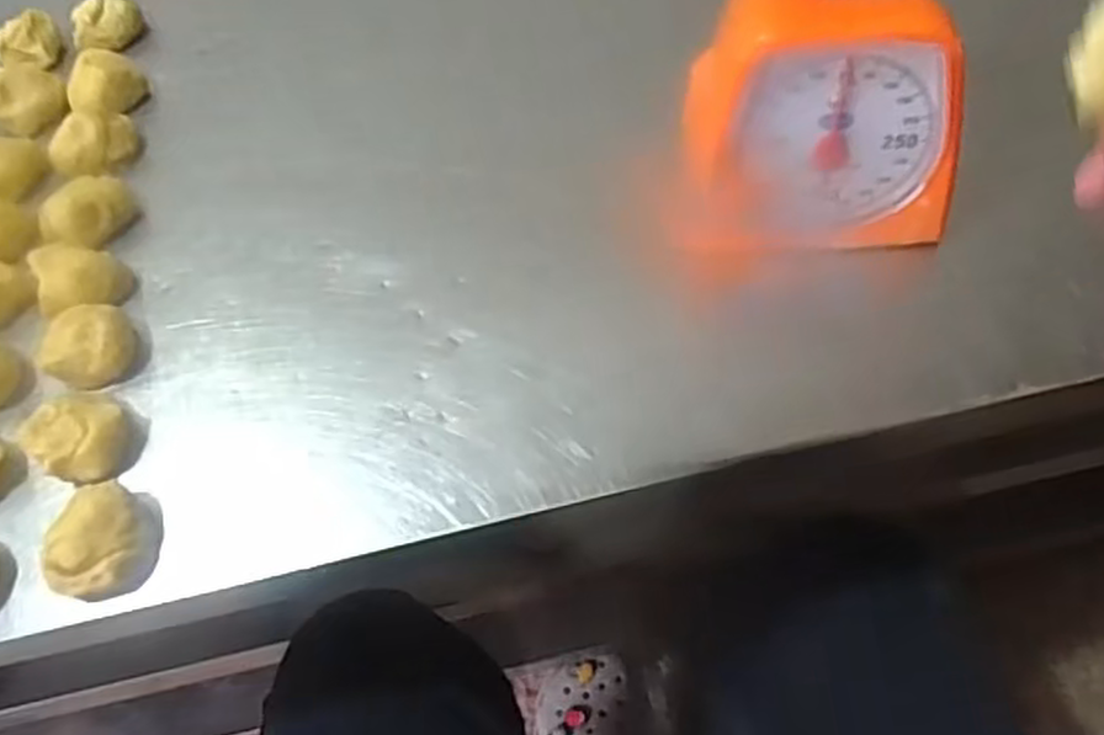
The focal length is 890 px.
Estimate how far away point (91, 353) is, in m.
0.419
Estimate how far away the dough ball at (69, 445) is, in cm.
40.3
